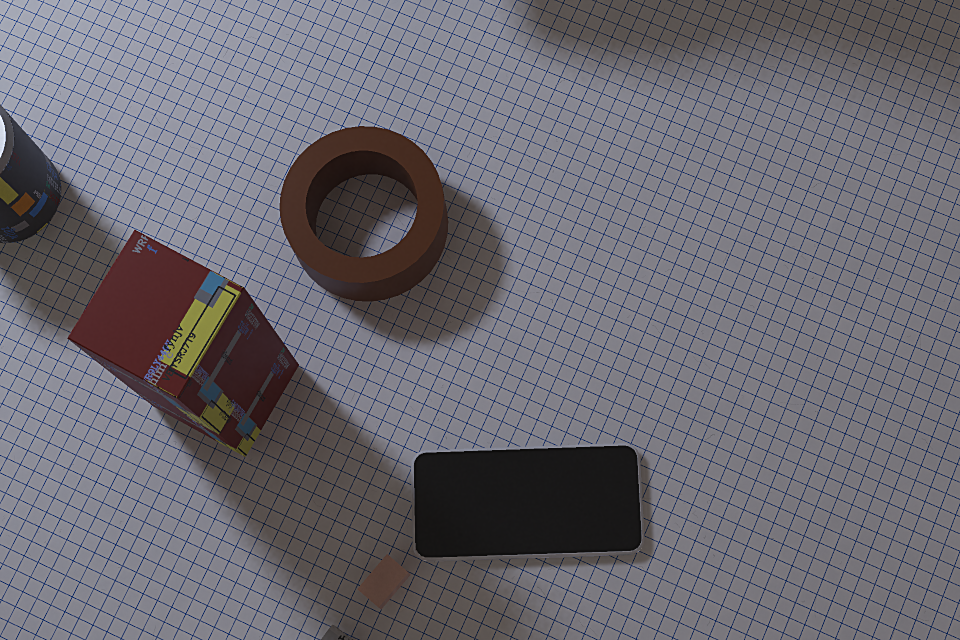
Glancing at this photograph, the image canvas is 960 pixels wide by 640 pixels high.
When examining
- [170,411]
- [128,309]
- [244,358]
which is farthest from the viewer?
[170,411]

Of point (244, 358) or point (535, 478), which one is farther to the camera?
point (535, 478)

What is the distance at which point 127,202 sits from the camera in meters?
1.111

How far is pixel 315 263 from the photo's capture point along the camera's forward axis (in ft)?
3.422

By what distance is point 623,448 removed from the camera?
1.043 m

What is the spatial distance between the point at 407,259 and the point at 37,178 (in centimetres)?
25.9

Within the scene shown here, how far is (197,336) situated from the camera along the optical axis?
2.873 ft

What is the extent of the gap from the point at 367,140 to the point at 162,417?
23.6 cm

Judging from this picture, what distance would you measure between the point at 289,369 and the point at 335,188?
0.139m

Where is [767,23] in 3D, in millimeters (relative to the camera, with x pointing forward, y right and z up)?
(1123, 207, 214)

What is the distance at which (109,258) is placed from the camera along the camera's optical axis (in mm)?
1101

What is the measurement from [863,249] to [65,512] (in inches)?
22.65

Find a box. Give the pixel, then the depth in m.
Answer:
(186, 342), 0.875 m

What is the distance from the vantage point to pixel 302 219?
105.1 cm

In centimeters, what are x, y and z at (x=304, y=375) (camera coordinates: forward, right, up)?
(107.4, -12.1, -3.8)

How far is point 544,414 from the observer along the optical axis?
1059mm

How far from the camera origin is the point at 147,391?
94.8cm

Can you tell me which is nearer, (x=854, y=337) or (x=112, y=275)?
(x=112, y=275)
